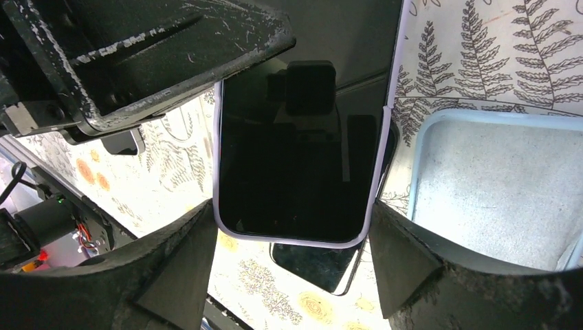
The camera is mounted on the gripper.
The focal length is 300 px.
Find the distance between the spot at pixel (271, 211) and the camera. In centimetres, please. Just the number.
13.5

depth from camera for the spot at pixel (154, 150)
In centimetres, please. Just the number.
29.6

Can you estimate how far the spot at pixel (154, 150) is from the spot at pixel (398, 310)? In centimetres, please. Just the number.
27.0

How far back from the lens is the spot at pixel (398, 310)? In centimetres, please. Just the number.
10.2

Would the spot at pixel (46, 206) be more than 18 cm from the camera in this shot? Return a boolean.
True

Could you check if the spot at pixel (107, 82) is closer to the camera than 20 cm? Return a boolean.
True

